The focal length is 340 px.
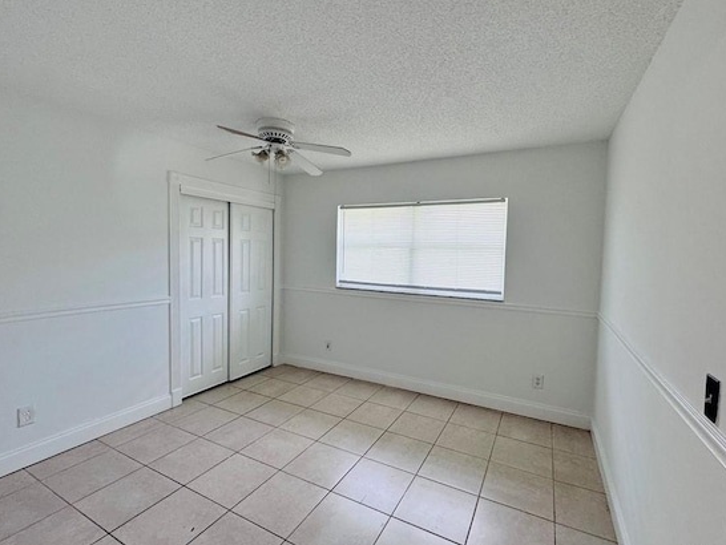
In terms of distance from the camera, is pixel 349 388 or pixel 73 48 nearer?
pixel 73 48

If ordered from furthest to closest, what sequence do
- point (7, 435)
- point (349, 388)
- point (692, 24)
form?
point (349, 388), point (7, 435), point (692, 24)

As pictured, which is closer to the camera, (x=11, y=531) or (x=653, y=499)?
(x=653, y=499)

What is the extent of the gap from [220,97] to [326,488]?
2.43 metres

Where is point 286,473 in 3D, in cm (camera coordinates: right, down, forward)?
(-48, 127, 219)

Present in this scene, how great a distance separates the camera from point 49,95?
6.92 ft

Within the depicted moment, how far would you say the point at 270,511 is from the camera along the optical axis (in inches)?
73.7

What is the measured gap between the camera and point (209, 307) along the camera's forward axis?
3.41m

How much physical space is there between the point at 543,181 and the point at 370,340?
89.0 inches

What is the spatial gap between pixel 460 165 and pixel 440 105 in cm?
116

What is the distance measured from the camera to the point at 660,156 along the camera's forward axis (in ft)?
4.40

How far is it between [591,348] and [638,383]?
4.56 ft

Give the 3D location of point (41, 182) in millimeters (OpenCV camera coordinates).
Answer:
(-2069, -581, 2232)

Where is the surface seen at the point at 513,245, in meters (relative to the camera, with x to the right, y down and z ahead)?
(1.33, -0.24, 2.97)

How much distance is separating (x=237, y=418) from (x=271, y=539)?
1.36 m

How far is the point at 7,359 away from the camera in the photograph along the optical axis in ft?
7.05

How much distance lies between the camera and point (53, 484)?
6.79ft

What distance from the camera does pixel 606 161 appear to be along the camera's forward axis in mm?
2572

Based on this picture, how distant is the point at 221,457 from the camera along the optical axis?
92.2 inches

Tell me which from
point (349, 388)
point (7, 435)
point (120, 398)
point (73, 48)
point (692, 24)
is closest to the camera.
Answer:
point (692, 24)

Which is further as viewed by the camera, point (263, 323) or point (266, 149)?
point (263, 323)

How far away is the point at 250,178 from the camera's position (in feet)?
12.0

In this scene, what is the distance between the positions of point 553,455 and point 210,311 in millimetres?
3173
